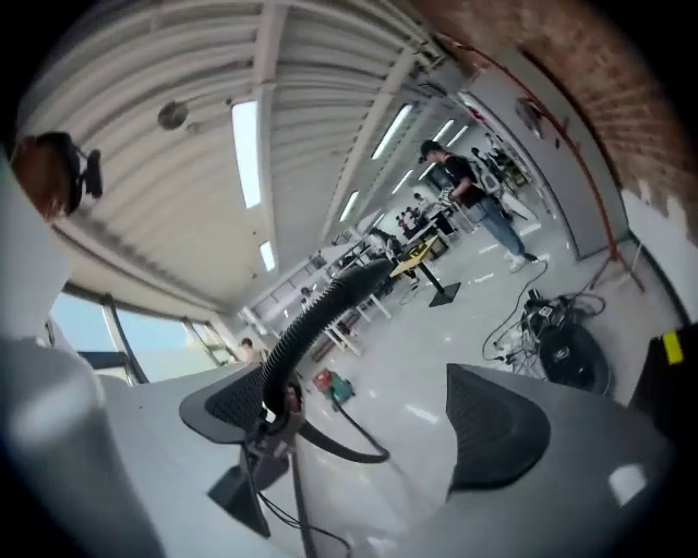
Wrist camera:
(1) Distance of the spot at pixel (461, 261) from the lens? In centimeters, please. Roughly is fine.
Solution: Relative to the camera, the spot at pixel (461, 261) sits at a depth of 248cm.
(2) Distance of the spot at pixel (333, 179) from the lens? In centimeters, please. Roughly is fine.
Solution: Relative to the camera, the spot at pixel (333, 179) sits at a depth of 313cm.
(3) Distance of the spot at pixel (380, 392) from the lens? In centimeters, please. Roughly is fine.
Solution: Relative to the camera, the spot at pixel (380, 392) sits at a depth of 153cm.
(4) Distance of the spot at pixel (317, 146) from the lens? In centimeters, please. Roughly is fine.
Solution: Relative to the camera, the spot at pixel (317, 146) sits at a depth of 204cm.
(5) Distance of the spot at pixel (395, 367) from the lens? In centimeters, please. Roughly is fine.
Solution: Relative to the camera, the spot at pixel (395, 367) sits at a depth of 171cm.
